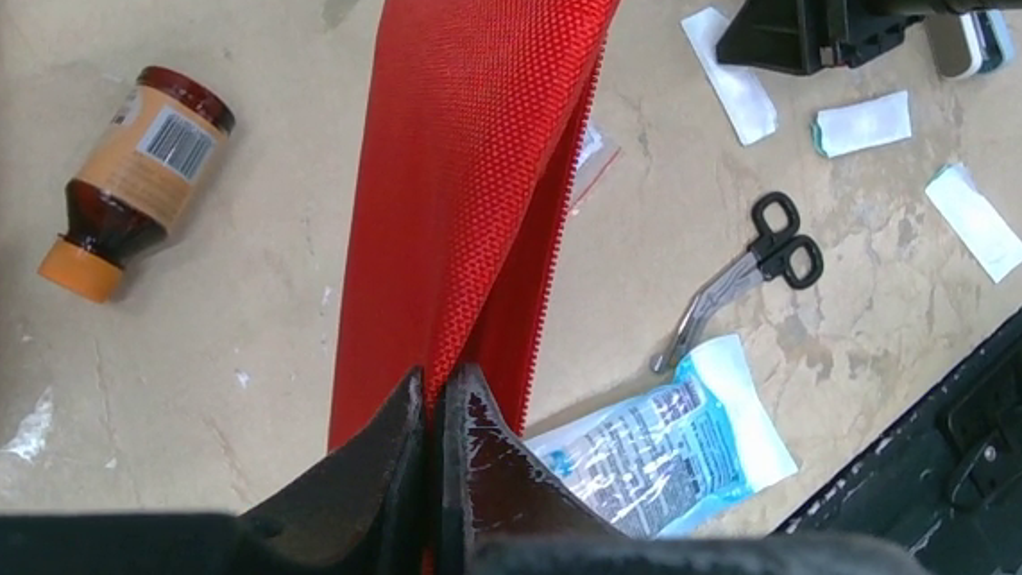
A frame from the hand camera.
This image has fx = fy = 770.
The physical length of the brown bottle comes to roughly 9.7 cm.
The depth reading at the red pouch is 13.5 cm.
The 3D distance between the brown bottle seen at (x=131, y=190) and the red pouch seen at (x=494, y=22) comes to 22.4 cm.
